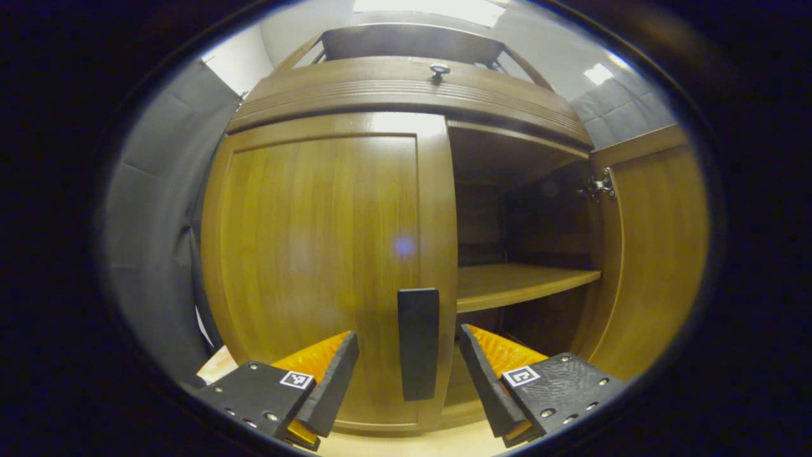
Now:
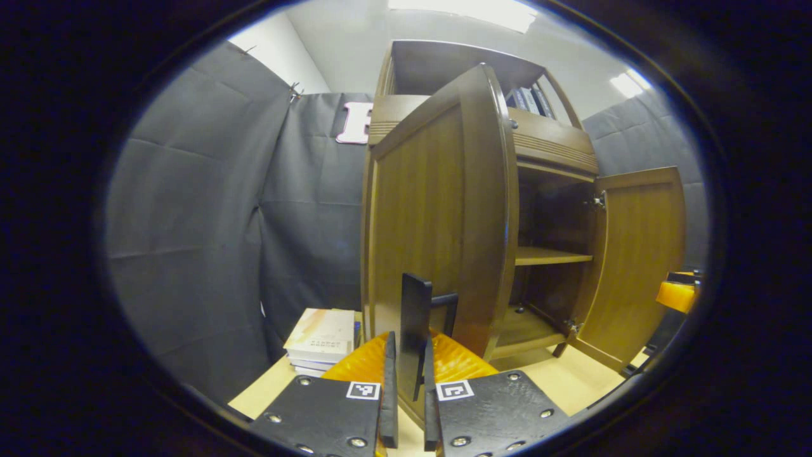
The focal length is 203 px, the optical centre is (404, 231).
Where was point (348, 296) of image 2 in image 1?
hidden
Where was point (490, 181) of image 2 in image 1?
moved
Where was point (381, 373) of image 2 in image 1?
on the gripper
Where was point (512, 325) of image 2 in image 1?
hidden
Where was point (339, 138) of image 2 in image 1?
hidden
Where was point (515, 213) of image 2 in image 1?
moved
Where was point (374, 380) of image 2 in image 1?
on the gripper
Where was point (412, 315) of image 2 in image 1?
moved
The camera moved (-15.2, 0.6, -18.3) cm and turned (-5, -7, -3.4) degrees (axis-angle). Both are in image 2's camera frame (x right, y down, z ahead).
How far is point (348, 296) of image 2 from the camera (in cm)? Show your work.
In image 1: hidden, so can't triangulate
Estimated depth ≈ 95.0 cm
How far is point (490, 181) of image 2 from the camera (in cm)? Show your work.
In image 1: it moved, so can't triangulate
Estimated depth ≈ 11.7 cm
